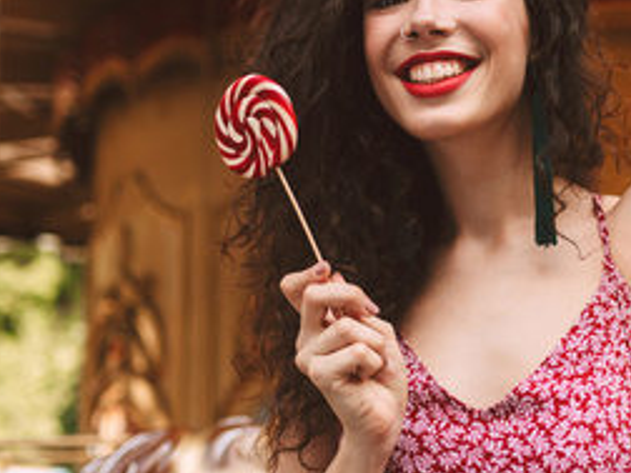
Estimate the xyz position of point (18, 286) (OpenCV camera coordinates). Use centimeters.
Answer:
(-498, 86, 2553)

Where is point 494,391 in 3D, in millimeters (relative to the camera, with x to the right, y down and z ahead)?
(180, 156, 1472)

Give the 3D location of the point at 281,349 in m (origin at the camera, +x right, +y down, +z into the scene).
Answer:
(-0.04, 0.13, 1.73)

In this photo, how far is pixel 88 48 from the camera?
882 cm

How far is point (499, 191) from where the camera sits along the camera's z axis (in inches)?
64.2

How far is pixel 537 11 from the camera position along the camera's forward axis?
1.64m

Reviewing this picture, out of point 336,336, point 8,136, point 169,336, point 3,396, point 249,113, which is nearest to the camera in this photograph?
point 336,336

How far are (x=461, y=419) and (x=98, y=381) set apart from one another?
6820 mm

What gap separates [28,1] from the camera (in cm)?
875

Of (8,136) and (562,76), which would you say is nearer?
(562,76)

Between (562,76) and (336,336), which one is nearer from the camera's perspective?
(336,336)

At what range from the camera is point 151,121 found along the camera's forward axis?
8236 millimetres

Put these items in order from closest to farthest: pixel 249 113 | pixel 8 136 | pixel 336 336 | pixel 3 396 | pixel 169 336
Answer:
pixel 336 336, pixel 249 113, pixel 169 336, pixel 8 136, pixel 3 396

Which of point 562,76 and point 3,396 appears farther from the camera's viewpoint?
point 3,396

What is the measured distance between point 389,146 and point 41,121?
9.67 meters

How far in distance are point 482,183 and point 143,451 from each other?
2.02m

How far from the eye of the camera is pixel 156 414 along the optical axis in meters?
7.76

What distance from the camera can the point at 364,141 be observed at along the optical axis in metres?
1.71

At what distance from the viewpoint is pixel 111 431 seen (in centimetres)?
787

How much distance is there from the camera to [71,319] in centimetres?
2573

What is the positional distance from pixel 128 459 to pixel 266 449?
184 centimetres

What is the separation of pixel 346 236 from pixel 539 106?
259 mm

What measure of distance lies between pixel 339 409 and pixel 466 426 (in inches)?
5.4
